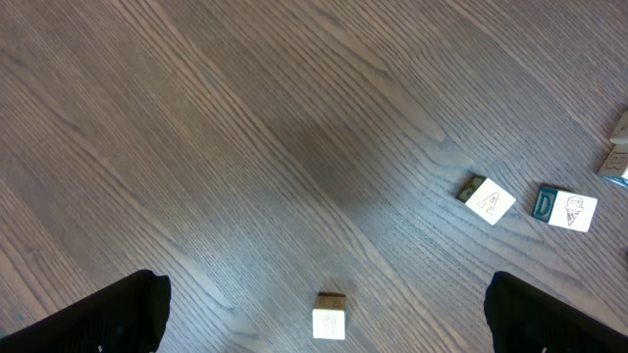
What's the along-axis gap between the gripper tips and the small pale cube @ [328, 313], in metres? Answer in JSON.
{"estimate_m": 0.144}
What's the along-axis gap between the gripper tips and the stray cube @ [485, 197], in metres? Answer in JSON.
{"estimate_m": 0.165}
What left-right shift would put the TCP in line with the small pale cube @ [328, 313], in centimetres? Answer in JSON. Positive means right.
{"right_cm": 1.3}
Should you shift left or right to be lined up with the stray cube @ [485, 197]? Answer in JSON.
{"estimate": "right"}
